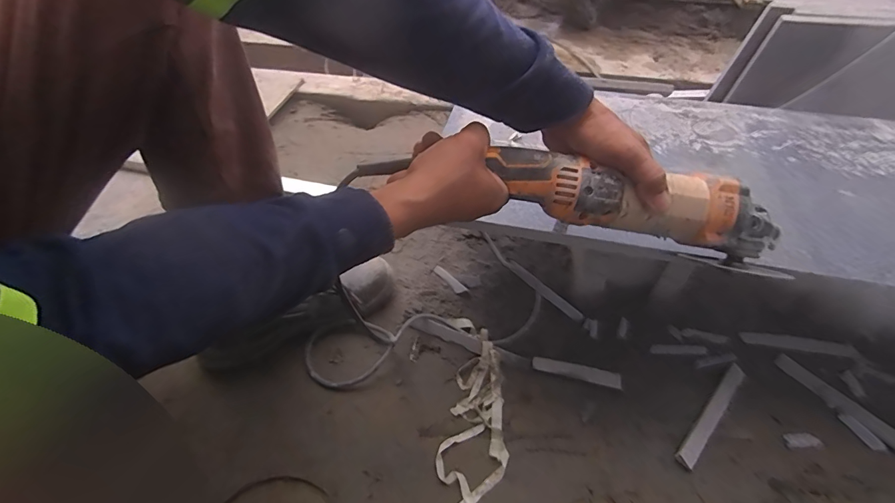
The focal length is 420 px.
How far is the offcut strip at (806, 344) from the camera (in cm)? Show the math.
Edges: (740, 336), (858, 352)
Physical size ≈ 17.7 cm
Size in pixels = √((858 - 740)² + (352 - 336)²) = 119 px
Depth = focal length · physical size / size in pixels = 420 · 17.7 / 119 = 62.5 cm
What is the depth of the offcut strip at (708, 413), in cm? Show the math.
Edges: (738, 365), (682, 465)
Physical size ≈ 15.1 cm
Size in pixels = √((738 - 682)² + (465 - 365)²) = 115 px
Depth = focal length · physical size / size in pixels = 420 · 15.1 / 115 = 55.1 cm
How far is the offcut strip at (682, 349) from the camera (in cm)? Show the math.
Edges: (649, 349), (708, 350)
Physical size ≈ 8.6 cm
Size in pixels = √((708 - 649)² + (350 - 349)²) = 59 px
Depth = focal length · physical size / size in pixels = 420 · 8.6 / 59 = 61.2 cm
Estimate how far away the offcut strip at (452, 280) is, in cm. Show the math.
Edges: (434, 267), (464, 293)
Physical size ≈ 6.9 cm
Size in pixels = √((464 - 434)² + (293 - 267)²) = 40 px
Depth = focal length · physical size / size in pixels = 420 · 6.9 / 40 = 72.5 cm
